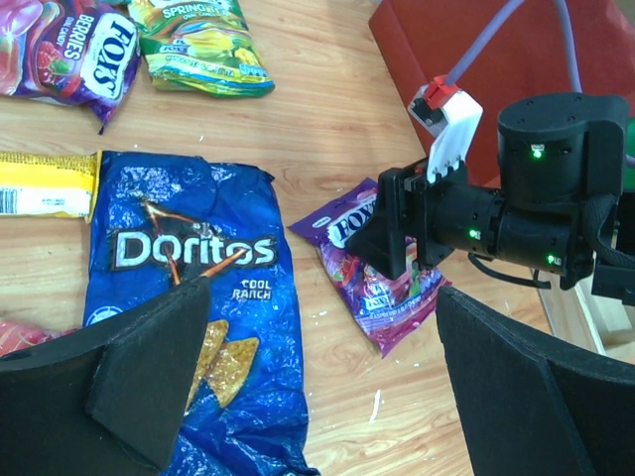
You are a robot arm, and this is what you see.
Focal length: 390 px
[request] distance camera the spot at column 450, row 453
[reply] 410 millimeters.
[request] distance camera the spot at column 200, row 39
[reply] 401 millimeters.
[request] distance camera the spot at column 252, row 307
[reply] 332 millimeters.
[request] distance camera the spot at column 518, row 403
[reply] 86 millimeters.
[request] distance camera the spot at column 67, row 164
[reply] 308 millimeters.
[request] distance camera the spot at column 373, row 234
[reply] 369 millimeters.
